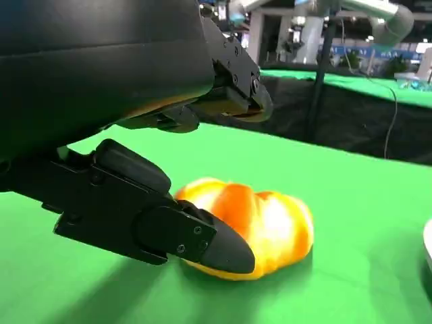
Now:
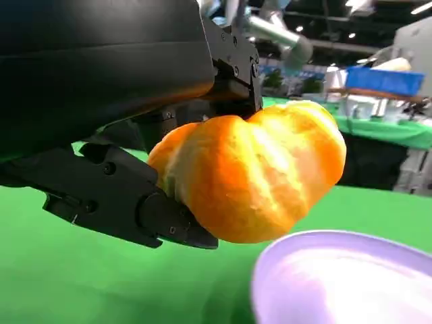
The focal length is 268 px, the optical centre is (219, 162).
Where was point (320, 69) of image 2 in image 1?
[409, 47]
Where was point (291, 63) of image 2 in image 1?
[384, 40]
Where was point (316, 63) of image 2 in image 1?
[406, 39]
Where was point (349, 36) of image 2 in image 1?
out of view
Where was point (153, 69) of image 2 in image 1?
on the gripper
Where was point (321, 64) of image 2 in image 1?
[410, 41]
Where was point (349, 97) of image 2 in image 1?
out of view
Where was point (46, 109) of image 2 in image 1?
on the gripper
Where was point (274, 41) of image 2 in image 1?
[365, 16]
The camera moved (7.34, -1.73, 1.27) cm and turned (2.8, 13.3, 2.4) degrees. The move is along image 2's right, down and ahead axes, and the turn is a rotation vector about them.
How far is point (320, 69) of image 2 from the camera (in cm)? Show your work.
In image 1: (409, 47)
Lens distortion: small
Without the rotation = (409, 47) rotated by (-2.8, -13.3, -2.4) degrees = (321, 69)
Shift in x = 321 - 320 = 1 px, too small to triangulate
Depth ≈ 528.7 cm
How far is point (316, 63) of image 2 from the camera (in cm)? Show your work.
In image 1: (406, 39)
Lens distortion: small
Without the rotation = (406, 39) rotated by (-2.8, -13.3, -2.4) degrees = (318, 62)
Shift in x = 318 - 316 = 2 px, too small to triangulate
Depth ≈ 526.7 cm
